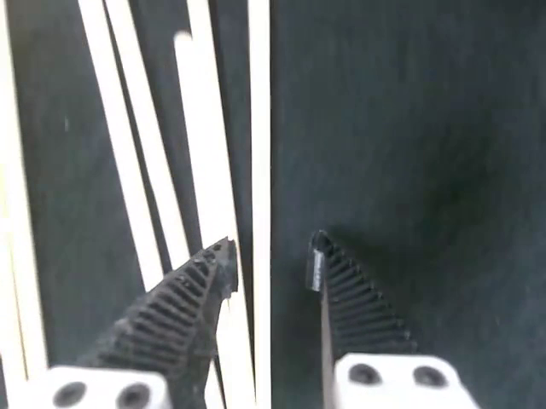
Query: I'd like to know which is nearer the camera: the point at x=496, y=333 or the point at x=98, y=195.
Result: the point at x=98, y=195
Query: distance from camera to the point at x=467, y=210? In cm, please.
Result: 14.1 cm
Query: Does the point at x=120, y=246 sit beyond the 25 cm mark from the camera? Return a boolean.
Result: false
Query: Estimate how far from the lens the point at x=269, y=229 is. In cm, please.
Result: 13.4 cm
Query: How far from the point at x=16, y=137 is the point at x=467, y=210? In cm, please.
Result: 15.1 cm
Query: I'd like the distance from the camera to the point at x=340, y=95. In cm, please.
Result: 12.5 cm
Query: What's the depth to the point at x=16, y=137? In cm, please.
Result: 11.6 cm
